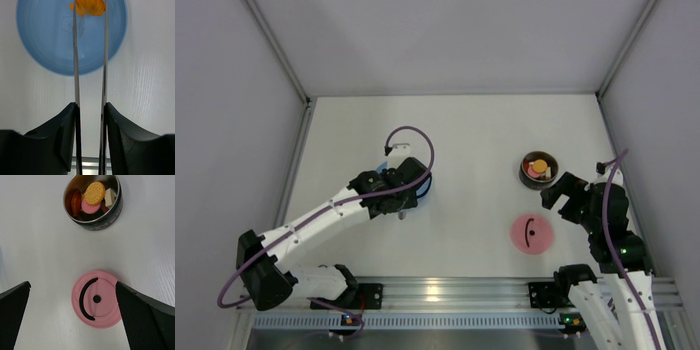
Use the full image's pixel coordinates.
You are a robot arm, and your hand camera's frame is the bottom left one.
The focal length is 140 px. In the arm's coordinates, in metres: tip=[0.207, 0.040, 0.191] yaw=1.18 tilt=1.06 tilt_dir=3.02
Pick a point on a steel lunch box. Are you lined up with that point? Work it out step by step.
Steel lunch box: at (104, 224)
Going straight down, the gripper lands at: (107, 282)
Error right in the picture ≈ 0.001 m
Error up in the picture ≈ 0.121 m
Picture right, in the arm's axes = (cos(yaw), sin(yaw)) = (cos(1.18), sin(1.18)) = (0.381, 0.925)
Picture up, in the arm's axes = (-sin(yaw), cos(yaw)) = (-0.925, 0.381)
Move = error right × picture right + error up × picture up = 0.001 × (0.381, 0.925) + 0.121 × (-0.925, 0.381) = (-0.112, 0.047) m
New position = tip + move = (0.207, 0.040) + (-0.112, 0.047) = (0.095, 0.087) m
Distance to move = √((-0.112)² + 0.047²) = 0.121 m
Lined up (within 0.02 m)? 0.121 ≥ 0.02, so no
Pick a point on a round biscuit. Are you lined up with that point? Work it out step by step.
Round biscuit: at (94, 193)
Going straight down, the gripper lands at: (107, 282)
Error right in the picture ≈ -0.014 m
Error up in the picture ≈ 0.188 m
Picture right, in the arm's axes = (cos(yaw), sin(yaw)) = (cos(1.18), sin(1.18)) = (0.381, 0.925)
Picture up, in the arm's axes = (-sin(yaw), cos(yaw)) = (-0.925, 0.381)
Move = error right × picture right + error up × picture up = -0.014 × (0.381, 0.925) + 0.188 × (-0.925, 0.381) = (-0.179, 0.059) m
New position = tip + move = (0.207, 0.040) + (-0.179, 0.059) = (0.028, 0.099) m
Distance to move = √((-0.179)² + 0.059²) = 0.188 m
Lined up (within 0.02 m)? 0.188 ≥ 0.02, so no
